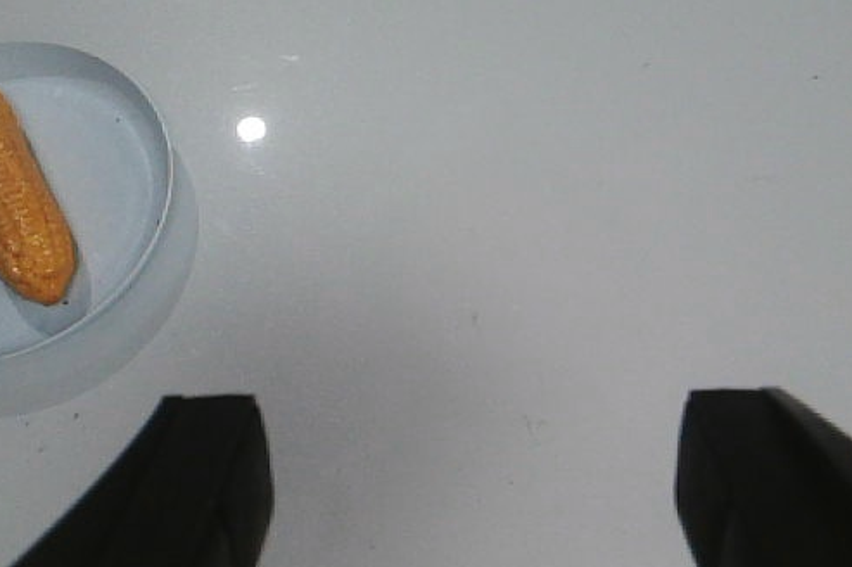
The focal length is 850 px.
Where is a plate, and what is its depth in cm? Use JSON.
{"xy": [95, 130], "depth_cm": 47.8}
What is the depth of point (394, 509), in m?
0.401
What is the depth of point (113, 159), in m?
0.470
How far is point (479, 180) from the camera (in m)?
0.469
